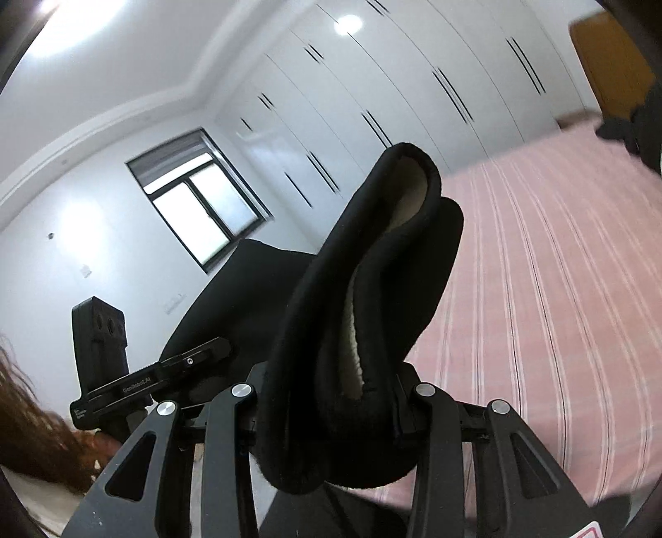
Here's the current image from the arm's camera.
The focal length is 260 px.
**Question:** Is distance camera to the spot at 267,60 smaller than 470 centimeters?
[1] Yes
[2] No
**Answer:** 1

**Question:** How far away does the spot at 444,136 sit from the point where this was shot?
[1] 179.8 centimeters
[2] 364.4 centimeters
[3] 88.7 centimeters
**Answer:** 1

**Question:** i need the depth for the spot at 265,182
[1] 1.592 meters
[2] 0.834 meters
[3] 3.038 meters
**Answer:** 3

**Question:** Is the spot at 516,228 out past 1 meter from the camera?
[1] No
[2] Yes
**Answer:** 1

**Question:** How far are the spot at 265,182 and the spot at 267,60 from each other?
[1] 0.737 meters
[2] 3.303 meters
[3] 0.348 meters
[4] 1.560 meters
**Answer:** 4

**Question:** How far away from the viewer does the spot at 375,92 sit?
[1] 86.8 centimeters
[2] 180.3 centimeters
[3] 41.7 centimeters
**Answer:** 2

